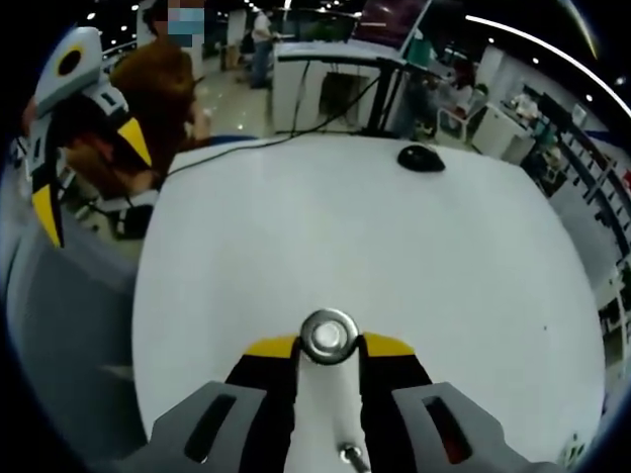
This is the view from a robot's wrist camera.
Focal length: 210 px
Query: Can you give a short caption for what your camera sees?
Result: Gripper holding a round metal part over a white table
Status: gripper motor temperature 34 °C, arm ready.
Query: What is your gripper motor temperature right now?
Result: 34 °C
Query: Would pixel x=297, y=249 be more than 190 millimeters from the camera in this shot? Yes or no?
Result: yes
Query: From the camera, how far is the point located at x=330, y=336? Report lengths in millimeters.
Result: 126 millimeters
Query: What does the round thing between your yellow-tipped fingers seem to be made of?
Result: Metal
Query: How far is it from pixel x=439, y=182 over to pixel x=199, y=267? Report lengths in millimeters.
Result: 413 millimeters
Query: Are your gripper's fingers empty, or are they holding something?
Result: Holding something
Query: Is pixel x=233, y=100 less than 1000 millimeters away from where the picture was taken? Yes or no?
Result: no
